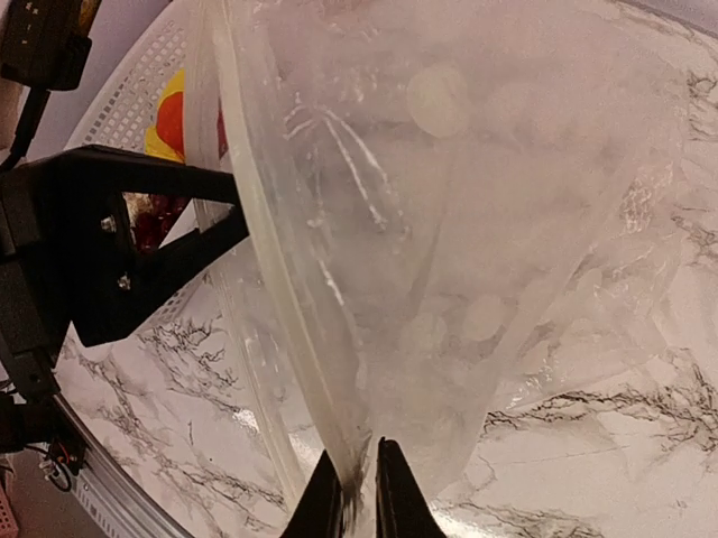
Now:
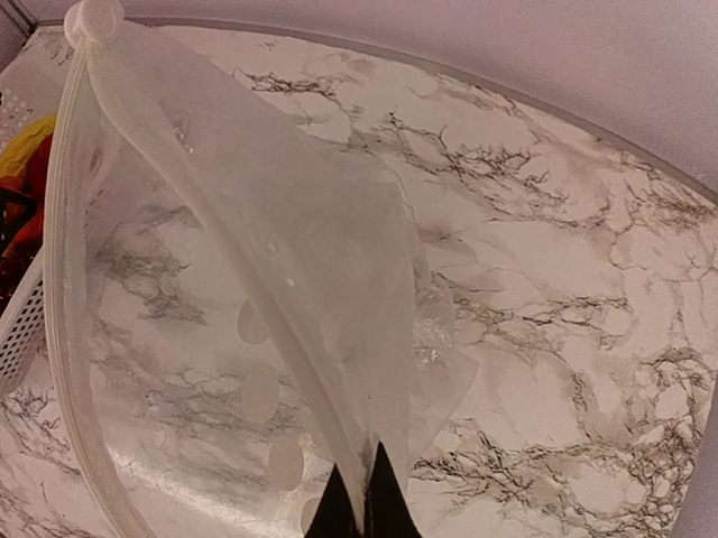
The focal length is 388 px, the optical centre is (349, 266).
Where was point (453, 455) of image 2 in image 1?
[668, 390]
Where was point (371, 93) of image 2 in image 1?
[559, 17]
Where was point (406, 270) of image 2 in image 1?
[622, 184]
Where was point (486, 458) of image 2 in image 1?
[698, 397]
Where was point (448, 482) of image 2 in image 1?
[660, 423]
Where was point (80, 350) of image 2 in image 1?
[256, 274]
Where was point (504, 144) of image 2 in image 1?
[691, 68]
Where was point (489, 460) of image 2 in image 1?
[701, 398]
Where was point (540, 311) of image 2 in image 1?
out of view
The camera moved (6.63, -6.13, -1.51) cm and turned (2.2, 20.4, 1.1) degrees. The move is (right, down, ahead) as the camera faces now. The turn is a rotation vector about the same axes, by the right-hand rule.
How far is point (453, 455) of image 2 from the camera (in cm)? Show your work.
Same point in image 1: (668, 390)
Lens distortion: too large to triangulate
Estimated depth ≈ 29.6 cm
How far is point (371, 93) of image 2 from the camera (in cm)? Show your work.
Same point in image 1: (559, 17)
Lens distortion: too large to triangulate
Estimated depth ≈ 36.9 cm
